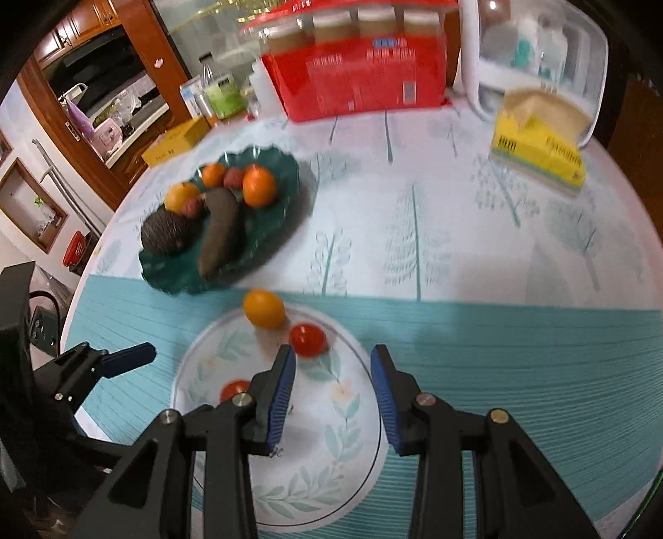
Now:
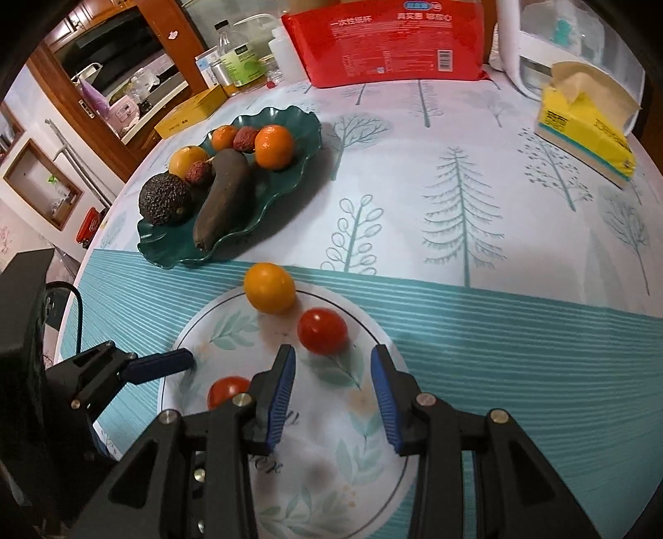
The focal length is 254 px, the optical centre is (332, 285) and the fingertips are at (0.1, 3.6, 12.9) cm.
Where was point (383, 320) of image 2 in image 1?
[354, 330]
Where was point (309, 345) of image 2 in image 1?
[298, 351]
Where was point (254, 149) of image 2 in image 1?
[242, 189]
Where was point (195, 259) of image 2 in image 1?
[197, 287]
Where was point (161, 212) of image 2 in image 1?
[163, 246]
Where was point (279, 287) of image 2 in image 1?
[273, 306]
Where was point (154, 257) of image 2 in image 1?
[158, 284]
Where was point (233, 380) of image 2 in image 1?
[237, 384]
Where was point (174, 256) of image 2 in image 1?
[177, 284]
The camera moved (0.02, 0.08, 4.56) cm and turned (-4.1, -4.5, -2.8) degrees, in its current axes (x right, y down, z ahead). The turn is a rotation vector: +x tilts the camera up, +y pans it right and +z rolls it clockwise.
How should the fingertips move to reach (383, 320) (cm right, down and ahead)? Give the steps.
In image 1: (354, 330)
Lens distortion: too large to triangulate
Depth by eye ~ 14.8 cm
Right of the camera = (x - centre x) * depth / focal length = (383 - 332) * 14.8 / 254 = 3.0 cm
Down from the camera = (y - centre y) * depth / focal length = (320 - 285) * 14.8 / 254 = 2.0 cm
Offset = (right, down, depth) - fingertips = (3.0, 2.0, 14.8) - (0.1, 3.6, 12.9) = (2.9, -1.6, 1.9) cm
If I closed now, would that point be between the fingertips? no
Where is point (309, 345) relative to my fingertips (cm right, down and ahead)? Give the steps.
In image 1: (298, 351)
Lens distortion: too large to triangulate
Depth by eye ~ 13.6 cm
Right of the camera = (x - centre x) * depth / focal length = (309 - 332) * 13.6 / 254 = -1.2 cm
Down from the camera = (y - centre y) * depth / focal length = (345 - 285) * 13.6 / 254 = 3.2 cm
Offset = (right, down, depth) - fingertips = (-1.2, 3.2, 13.6) - (0.1, 3.6, 12.9) = (-1.3, -0.4, 0.7) cm
If I closed now, would that point be between the fingertips? maybe
